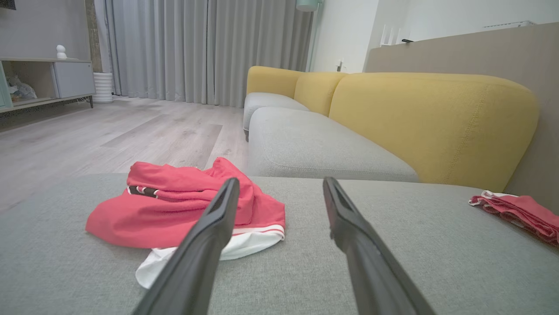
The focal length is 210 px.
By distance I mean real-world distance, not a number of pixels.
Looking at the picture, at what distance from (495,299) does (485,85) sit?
683mm

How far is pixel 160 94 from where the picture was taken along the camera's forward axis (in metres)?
3.274

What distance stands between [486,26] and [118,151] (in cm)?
224.8

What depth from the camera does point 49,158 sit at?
114.6 cm

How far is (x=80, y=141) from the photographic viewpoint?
4.592 feet

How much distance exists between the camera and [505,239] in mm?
326

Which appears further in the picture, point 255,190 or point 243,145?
point 243,145

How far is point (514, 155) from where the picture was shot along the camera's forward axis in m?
0.674

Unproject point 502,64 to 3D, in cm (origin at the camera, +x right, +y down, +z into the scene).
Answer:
(87.7, -40.6, 79.2)

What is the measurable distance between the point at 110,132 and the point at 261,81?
1.732 meters

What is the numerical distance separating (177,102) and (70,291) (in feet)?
11.535

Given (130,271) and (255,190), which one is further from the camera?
(255,190)

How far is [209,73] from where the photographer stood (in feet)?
10.769

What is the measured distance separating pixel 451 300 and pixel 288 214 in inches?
8.13

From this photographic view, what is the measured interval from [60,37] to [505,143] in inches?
142.13

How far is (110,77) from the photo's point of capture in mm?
2514

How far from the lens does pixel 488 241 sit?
12.33 inches

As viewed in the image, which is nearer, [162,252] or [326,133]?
[162,252]

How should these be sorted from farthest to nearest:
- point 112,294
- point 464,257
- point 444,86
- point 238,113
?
point 238,113
point 444,86
point 464,257
point 112,294

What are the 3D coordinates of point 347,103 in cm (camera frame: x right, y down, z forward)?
(44.2, -41.0, 138.5)

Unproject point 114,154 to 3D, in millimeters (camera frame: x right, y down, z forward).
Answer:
(-1019, -79, 1292)

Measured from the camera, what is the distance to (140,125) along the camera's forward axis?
189.5cm

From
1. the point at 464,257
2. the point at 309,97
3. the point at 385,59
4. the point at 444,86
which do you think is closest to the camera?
the point at 464,257
